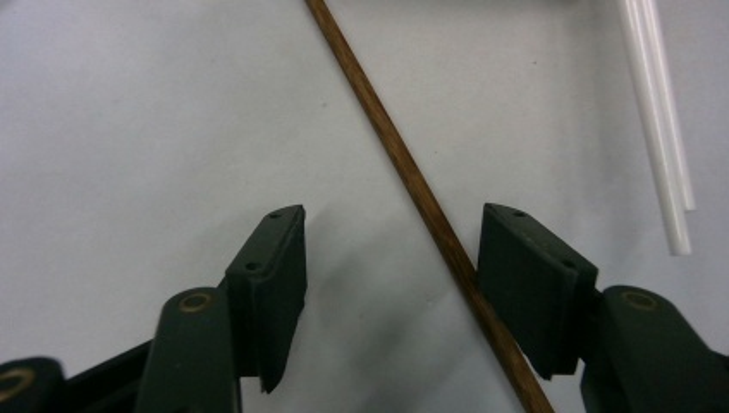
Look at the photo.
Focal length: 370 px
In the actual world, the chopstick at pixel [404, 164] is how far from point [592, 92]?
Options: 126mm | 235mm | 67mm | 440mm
67mm
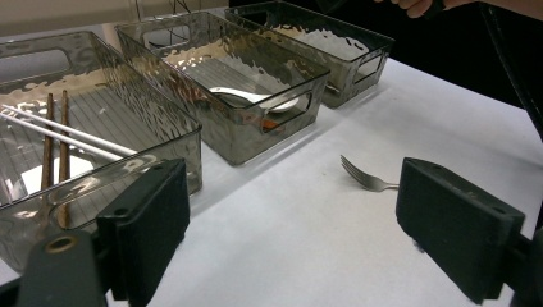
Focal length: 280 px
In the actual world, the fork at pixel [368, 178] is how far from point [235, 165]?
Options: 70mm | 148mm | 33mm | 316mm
148mm
